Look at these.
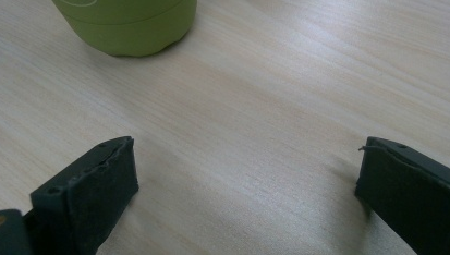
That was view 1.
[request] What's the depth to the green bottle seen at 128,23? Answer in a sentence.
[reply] The estimated depth of the green bottle seen at 128,23 from the camera is 105 mm.
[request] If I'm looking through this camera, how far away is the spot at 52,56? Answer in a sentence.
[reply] From the viewpoint of this photo, the spot at 52,56 is 131 mm away.
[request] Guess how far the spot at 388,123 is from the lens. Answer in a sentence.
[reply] From the viewpoint of this photo, the spot at 388,123 is 113 mm away.
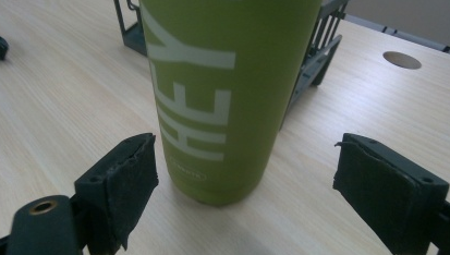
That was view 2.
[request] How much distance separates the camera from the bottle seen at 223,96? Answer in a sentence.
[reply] The distance from the camera to the bottle seen at 223,96 comes out to 96 mm.
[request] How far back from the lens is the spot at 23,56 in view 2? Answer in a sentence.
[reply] The spot at 23,56 in view 2 lies at roughly 269 mm from the camera.
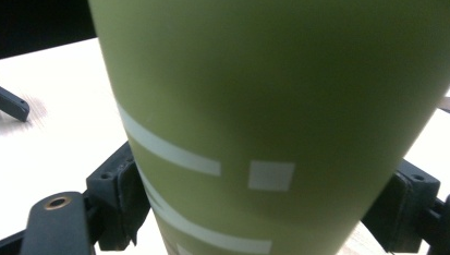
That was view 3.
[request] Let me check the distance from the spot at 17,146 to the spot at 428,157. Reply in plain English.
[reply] Straight-line distance, the spot at 17,146 to the spot at 428,157: 391 mm.
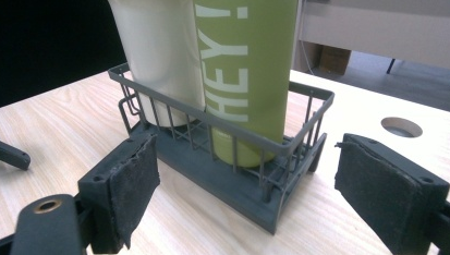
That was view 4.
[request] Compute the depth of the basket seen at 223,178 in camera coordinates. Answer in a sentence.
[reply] The camera is separated from the basket seen at 223,178 by 247 mm.
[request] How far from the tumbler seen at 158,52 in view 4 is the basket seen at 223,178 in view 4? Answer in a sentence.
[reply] A string stretched from the basket seen at 223,178 in view 4 to the tumbler seen at 158,52 in view 4 would measure 139 mm.
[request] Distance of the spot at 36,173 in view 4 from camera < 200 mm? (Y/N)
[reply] N.
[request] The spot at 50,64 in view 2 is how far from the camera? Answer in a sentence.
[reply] From the lens, the spot at 50,64 in view 2 is about 262 mm away.
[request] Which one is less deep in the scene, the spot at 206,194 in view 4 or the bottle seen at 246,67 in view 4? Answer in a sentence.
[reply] The spot at 206,194 in view 4 and the bottle seen at 246,67 in view 4 differ in depth, and the closer of them is the bottle seen at 246,67 in view 4.
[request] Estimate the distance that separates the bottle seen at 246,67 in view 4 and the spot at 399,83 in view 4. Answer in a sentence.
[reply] The actual distance between the bottle seen at 246,67 in view 4 and the spot at 399,83 in view 4 is close to 2196 mm.
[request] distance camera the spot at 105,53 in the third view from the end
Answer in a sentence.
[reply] The spot at 105,53 in the third view from the end sits 285 mm from the camera.
